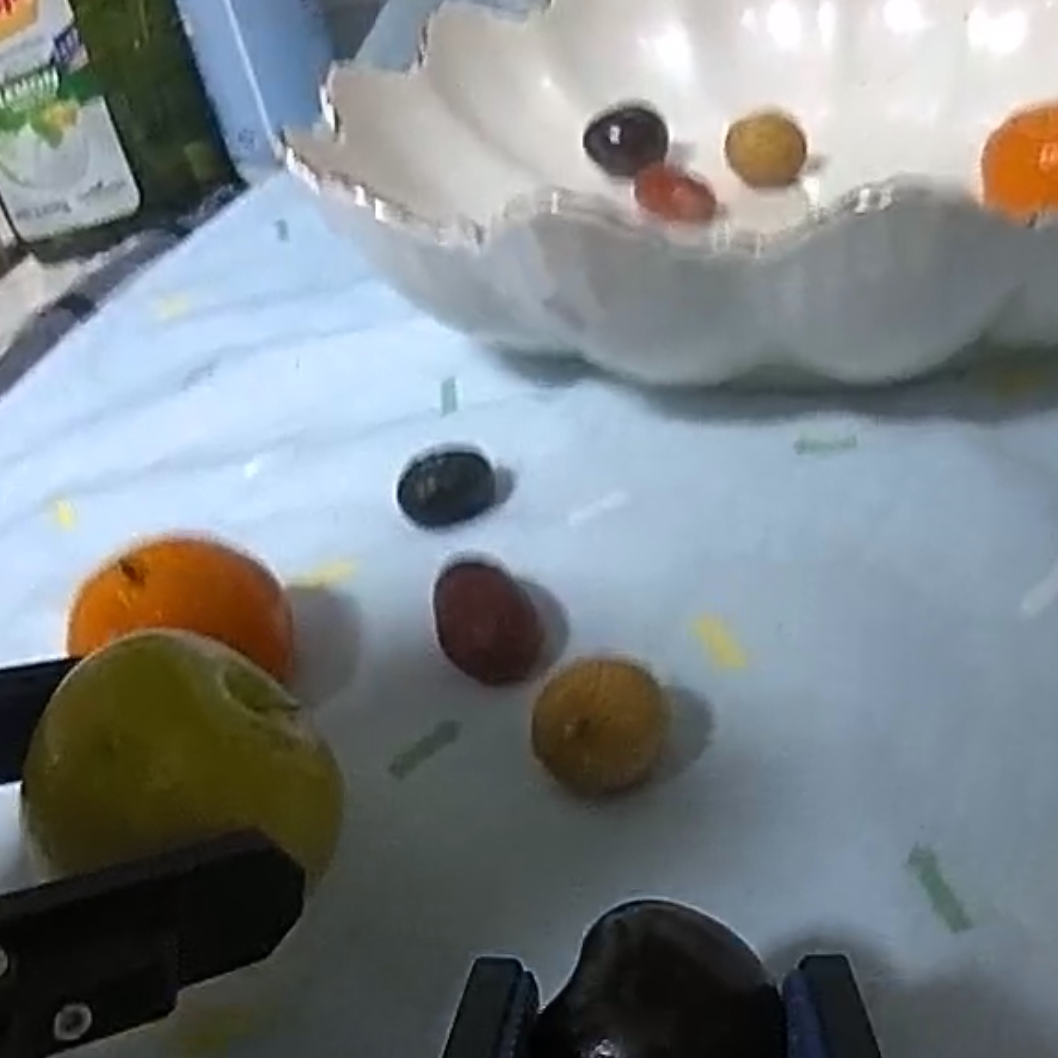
Query: If this image were mirrored top-to-bottom, would the small brown round fruit at (596, 722) then be to the right or left of the green fruit at (163, 738)?
Result: right
Query: An instruction says 'move ___ from the small brown round fruit at (596, 722) to reach the small orange fruit at (174, 581)' in the camera's view. Which word would make it wrong, right or left?
Result: right
